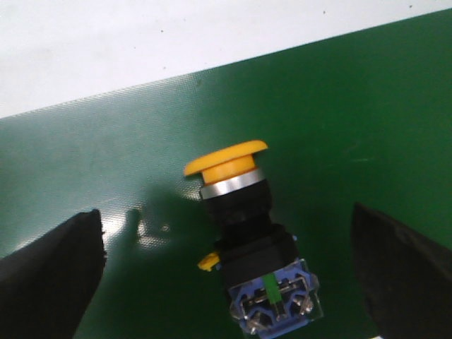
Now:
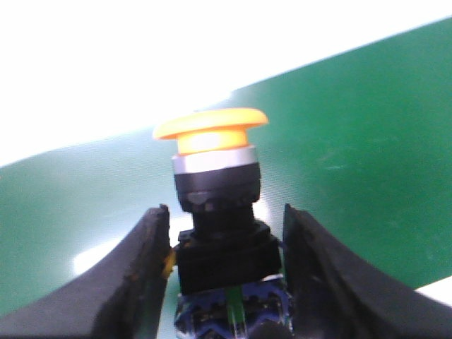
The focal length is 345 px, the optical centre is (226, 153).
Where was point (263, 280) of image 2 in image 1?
moved
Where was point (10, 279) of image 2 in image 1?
out of view
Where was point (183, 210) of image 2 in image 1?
moved
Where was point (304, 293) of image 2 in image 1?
on the gripper
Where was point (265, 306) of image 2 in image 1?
moved
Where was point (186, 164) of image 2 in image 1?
moved
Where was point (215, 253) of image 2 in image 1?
moved
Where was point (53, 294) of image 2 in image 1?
on the gripper
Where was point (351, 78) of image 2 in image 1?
[289, 77]
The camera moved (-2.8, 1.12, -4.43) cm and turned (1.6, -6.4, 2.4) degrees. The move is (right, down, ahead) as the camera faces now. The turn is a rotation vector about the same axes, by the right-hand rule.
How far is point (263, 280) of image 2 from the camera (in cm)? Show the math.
In image 1: it moved, so can't triangulate
Depth by eye ≈ 11.0 cm
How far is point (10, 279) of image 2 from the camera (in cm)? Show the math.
In image 1: out of view, so can't triangulate
Depth by eye ≈ 20.7 cm
